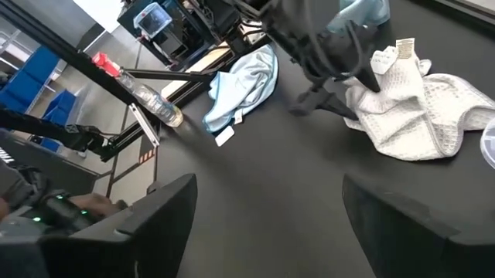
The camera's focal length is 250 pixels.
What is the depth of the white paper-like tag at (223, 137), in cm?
60.2
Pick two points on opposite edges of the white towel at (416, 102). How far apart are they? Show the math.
Actual span ≈ 15.0 cm
Edge pixels: (380, 152), (438, 74)
Apparent span = √((438 − 380)² + (152 − 74)²) = 97 px
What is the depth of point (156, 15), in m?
2.634
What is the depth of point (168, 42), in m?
2.845
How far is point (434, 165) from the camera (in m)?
0.332
